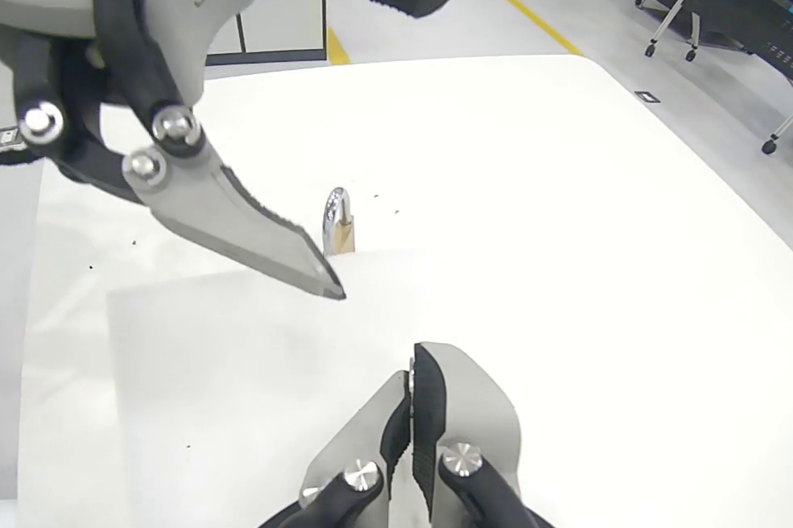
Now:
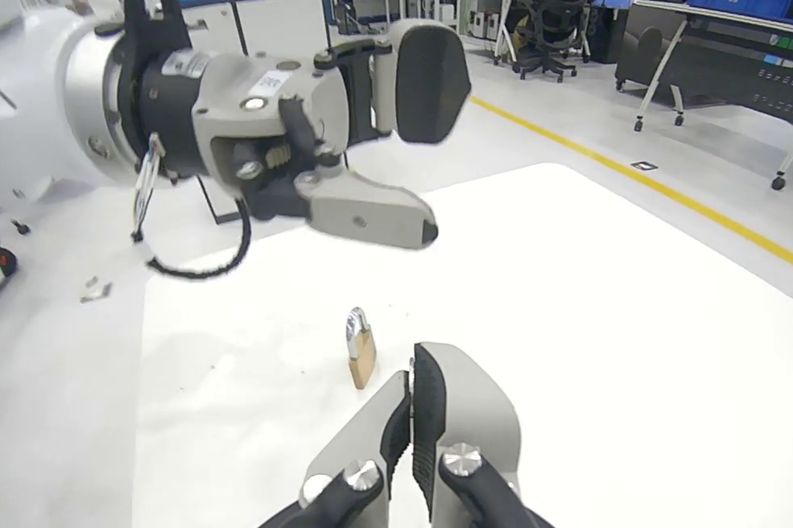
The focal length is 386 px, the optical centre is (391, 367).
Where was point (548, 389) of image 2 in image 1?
[558, 325]
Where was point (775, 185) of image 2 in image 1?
[766, 148]
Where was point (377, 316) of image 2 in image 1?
[360, 203]
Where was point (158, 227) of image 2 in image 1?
hidden
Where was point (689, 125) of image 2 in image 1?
[699, 64]
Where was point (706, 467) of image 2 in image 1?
[714, 438]
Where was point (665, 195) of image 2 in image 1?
hidden
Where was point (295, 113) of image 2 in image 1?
out of view
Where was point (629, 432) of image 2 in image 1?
[640, 388]
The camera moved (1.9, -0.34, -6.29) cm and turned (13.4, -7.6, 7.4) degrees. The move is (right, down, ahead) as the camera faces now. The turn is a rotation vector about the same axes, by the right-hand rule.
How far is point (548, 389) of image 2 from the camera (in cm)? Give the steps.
Same point in image 1: (558, 325)
Lens distortion: small
Without the rotation = (558, 325) rotated by (-13.4, 7.6, -7.4) degrees = (620, 390)
Disparity in x = 620 - 548 = 72 px
Pixels from centre = 620 - 391 = 229 px
Depth = (focal length * move right - pixels from centre * move ahead) / disparity = (386 * 1.9 - 229 * (-6.29)) / 72 = (733.4 - (-1440.41)) / 72 = 2173.81 / 72 = 30.2 cm
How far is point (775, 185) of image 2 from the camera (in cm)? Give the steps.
Same point in image 1: (766, 148)
Lens distortion: too large to triangulate
Depth ~ 190.6 cm
